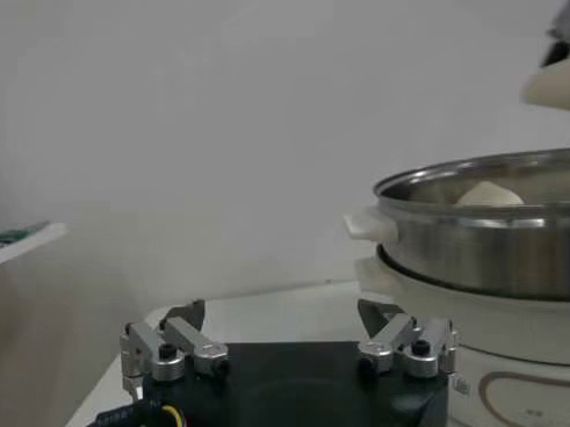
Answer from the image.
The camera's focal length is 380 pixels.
1. What's the camera depth reading for the steamer seen at [516, 232]?
11.4 inches
2. The steamer seen at [516, 232] to the surface at [502, 326], how far?
3.2 inches
3. What is the depth value of the surface at [519, 138]?
27.0 inches
4. Along the viewing direction, how far away is the surface at [455, 301]?
13.2 inches
